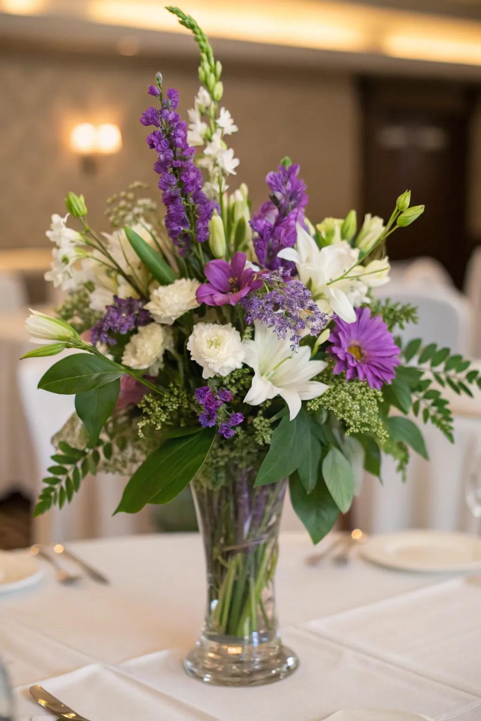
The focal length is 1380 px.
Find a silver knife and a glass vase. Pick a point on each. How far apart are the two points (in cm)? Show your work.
Silver knife: pixel (81, 563), depth ~ 191.6 cm
Glass vase: pixel (240, 583), depth ~ 153.9 cm
Offset in the image plane ~ 22.3 cm
Depth offset = 191.6 - 153.9 = 37.7 cm
Straight-line distance = sqrt(offset in the image plane**2 + depth offset**2) = sqrt(22.3**2 + 37.7**2) = 43.8 cm
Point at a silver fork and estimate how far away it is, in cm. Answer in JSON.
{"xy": [56, 566], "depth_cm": 192.3}
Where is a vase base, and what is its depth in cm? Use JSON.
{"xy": [240, 664], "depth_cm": 153.9}
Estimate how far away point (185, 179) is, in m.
1.436
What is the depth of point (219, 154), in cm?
150.1
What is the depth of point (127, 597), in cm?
182.2
